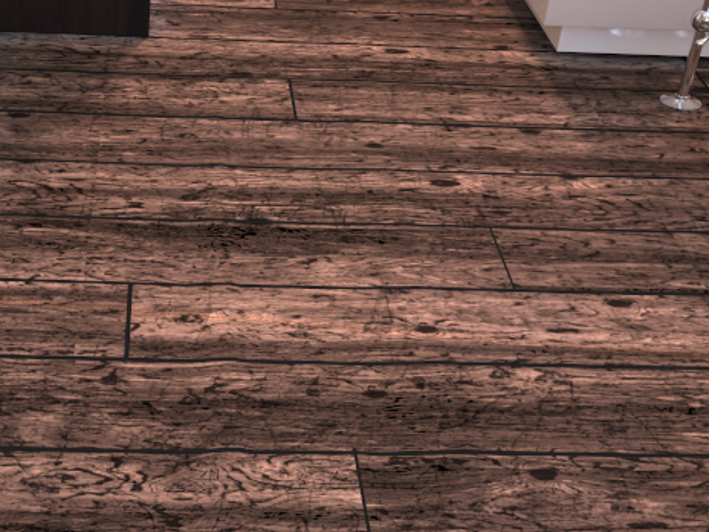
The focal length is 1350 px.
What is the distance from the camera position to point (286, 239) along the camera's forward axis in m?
2.24

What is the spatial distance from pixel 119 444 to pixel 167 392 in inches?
5.1

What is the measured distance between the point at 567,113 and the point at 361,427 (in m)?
1.19

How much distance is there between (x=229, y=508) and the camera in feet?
5.43

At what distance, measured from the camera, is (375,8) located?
3.25 metres

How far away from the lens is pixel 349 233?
2.28m

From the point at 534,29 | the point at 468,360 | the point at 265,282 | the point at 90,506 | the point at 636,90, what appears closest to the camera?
the point at 90,506

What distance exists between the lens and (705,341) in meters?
2.08

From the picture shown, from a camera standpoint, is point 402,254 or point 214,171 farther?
point 214,171

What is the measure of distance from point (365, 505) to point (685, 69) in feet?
4.96

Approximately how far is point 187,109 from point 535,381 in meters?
1.03

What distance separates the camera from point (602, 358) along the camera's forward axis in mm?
2018

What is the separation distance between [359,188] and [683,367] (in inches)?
27.0

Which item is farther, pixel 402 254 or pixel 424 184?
pixel 424 184

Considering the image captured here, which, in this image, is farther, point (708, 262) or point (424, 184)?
point (424, 184)

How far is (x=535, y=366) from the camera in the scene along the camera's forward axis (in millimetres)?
1983

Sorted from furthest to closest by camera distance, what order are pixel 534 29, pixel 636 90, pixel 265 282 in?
pixel 534 29 > pixel 636 90 > pixel 265 282

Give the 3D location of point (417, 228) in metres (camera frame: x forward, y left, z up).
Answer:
(2.31, -0.11, 0.06)

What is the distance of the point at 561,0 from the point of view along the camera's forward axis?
2.91 m

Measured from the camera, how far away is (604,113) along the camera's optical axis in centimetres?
281

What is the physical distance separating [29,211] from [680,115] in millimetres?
1368

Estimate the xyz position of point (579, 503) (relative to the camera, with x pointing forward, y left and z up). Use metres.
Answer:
(1.73, -0.29, -0.30)

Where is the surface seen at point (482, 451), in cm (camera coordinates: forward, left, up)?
(180, -17, -25)
